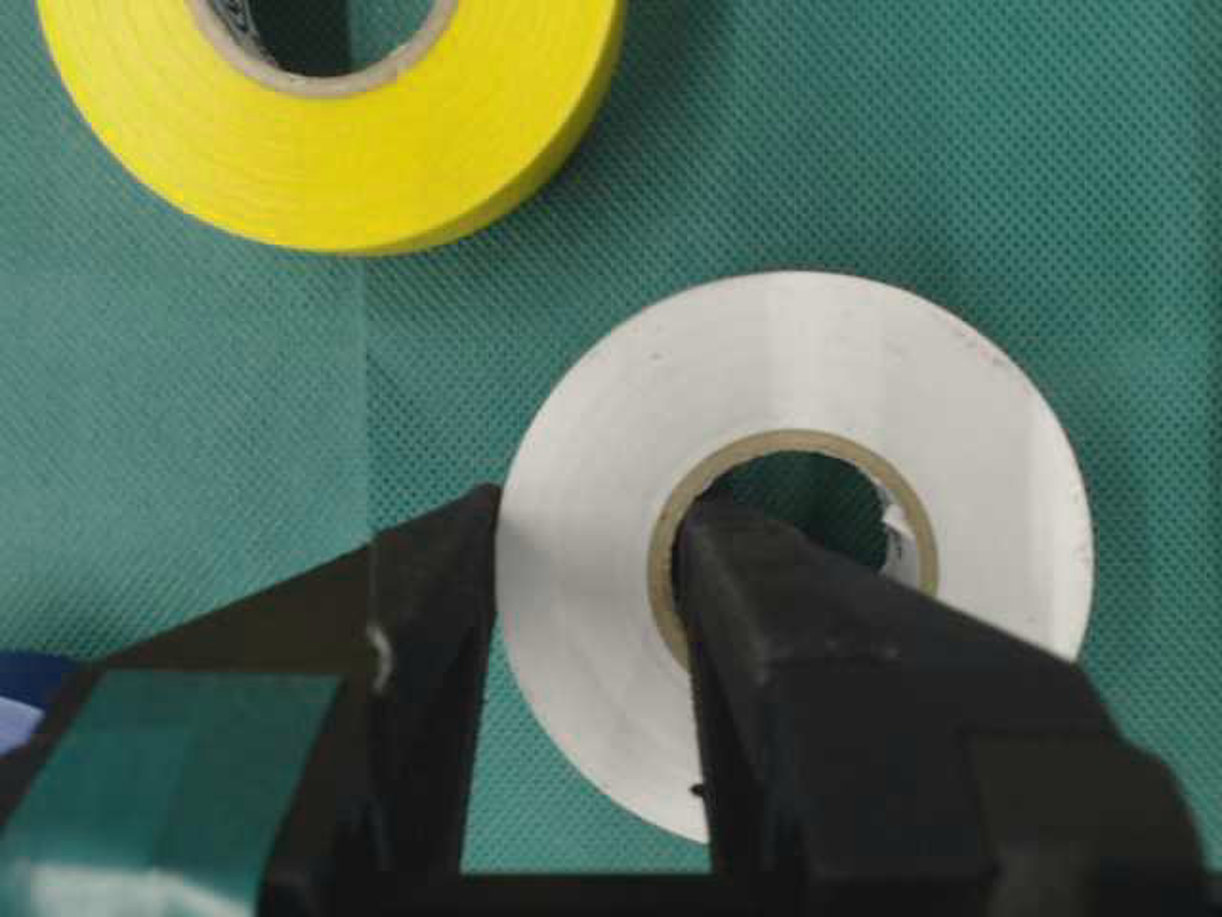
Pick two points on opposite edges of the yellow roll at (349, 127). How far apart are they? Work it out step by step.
True size ≈ 6.3 cm
Edges: (90, 127), (587, 127)
Apparent size = 587 − 90 = 497 px
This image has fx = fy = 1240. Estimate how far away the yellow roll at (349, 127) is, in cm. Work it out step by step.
Distance from the camera = focal length × true size ÷ apparent size = 1240 × 6.3 ÷ 497 = 15.7 cm
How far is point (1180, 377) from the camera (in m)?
0.17
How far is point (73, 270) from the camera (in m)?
0.18
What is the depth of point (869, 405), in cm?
15.3
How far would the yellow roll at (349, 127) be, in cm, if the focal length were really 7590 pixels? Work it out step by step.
Distance from the camera = focal length × true size ÷ apparent size = 7590 × 6.3 ÷ 497 = 96.2 cm
